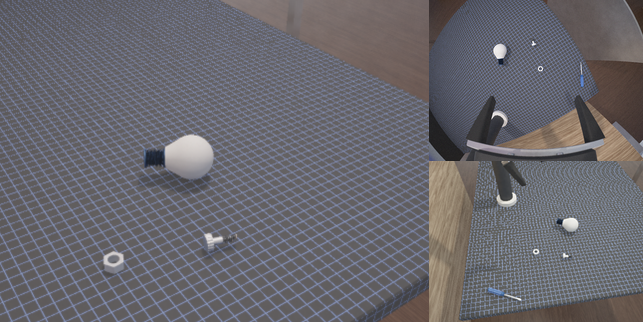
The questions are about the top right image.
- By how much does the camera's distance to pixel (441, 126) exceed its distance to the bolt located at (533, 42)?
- ~0.152 m.
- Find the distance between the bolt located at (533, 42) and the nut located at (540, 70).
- ~0.116 m.
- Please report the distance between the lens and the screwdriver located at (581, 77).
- ~0.388 m.
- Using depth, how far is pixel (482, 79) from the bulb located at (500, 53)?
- ~0.171 m.
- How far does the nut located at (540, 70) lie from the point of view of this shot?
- ~0.391 m.
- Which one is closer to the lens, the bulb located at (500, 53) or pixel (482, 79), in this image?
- The bulb located at (500, 53).
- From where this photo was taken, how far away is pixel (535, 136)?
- ~0.801 m.
